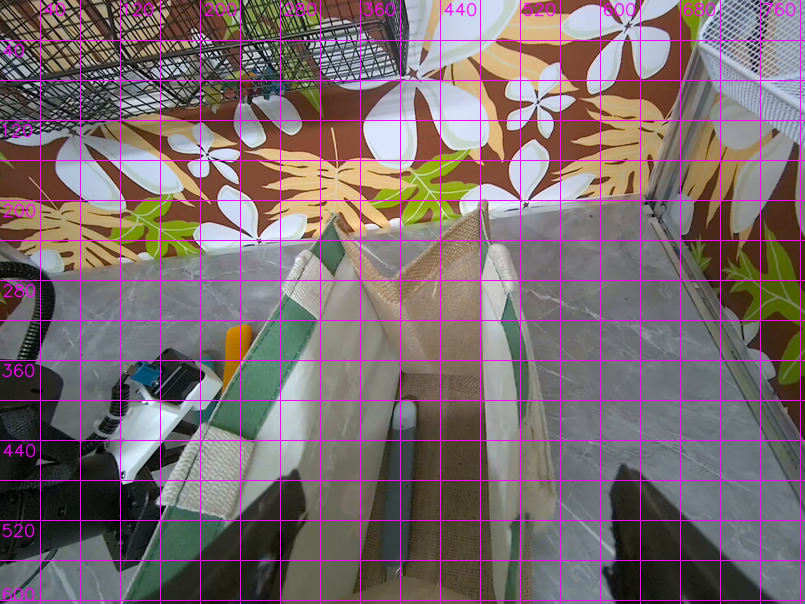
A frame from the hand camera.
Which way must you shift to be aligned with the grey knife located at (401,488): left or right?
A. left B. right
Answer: A.
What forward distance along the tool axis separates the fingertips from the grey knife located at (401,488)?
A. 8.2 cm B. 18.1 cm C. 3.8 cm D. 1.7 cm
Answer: B.
